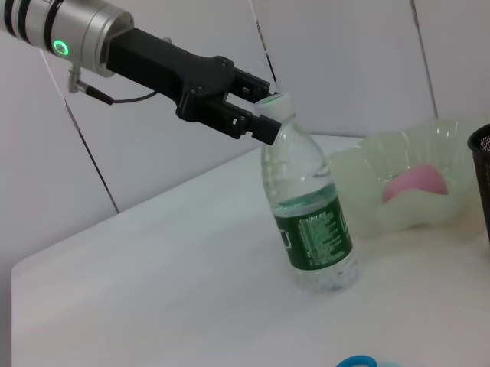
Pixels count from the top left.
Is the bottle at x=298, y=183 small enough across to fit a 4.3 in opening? yes
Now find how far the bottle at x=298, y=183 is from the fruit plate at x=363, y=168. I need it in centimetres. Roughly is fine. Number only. 22
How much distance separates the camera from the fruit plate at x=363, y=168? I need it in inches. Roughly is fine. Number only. 23
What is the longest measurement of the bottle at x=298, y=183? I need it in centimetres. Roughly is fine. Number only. 18
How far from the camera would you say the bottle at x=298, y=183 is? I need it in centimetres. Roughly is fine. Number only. 38
